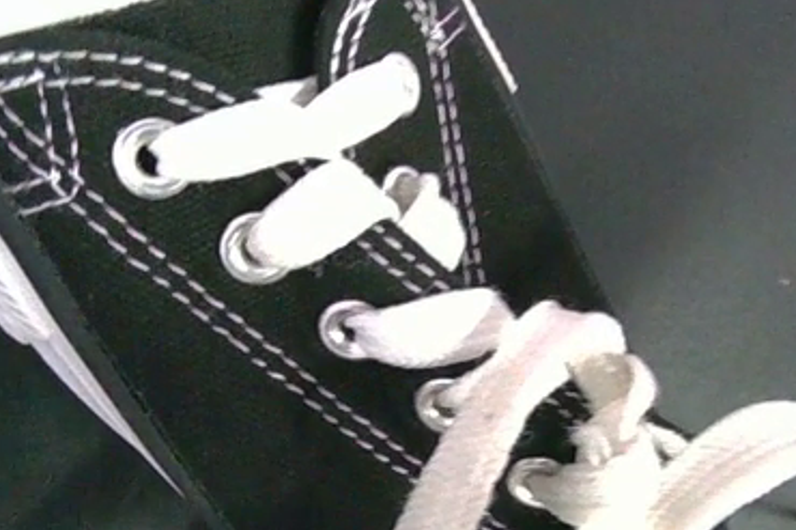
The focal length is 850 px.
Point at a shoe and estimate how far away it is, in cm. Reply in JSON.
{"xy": [192, 80], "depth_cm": 10.3}
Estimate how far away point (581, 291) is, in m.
0.150
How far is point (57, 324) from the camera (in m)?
0.109
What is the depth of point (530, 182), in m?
0.146
